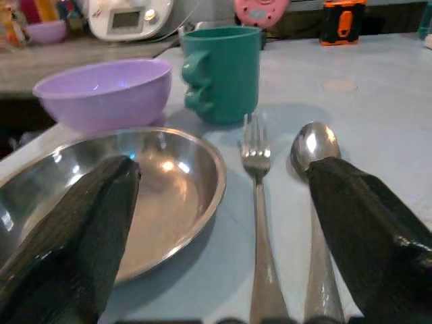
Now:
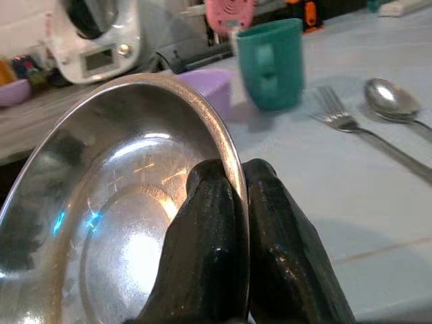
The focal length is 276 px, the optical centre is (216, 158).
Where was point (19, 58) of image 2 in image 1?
[63, 0]
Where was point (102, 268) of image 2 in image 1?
out of view
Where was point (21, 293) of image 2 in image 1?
out of view
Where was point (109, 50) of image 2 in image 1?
[138, 12]
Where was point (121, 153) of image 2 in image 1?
out of view
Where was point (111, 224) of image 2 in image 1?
out of view
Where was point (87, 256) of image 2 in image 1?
out of view
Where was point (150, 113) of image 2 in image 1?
out of view
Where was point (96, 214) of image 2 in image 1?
out of view
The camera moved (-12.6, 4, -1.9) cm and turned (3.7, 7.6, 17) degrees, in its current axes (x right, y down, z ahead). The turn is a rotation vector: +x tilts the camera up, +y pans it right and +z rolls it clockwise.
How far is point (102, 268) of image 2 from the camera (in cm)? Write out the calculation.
Same point in image 1: out of view, so can't triangulate
Depth by eye ≈ 14.8 cm
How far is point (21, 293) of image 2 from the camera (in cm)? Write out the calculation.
Same point in image 1: out of view, so can't triangulate
Depth by eye ≈ 15.2 cm
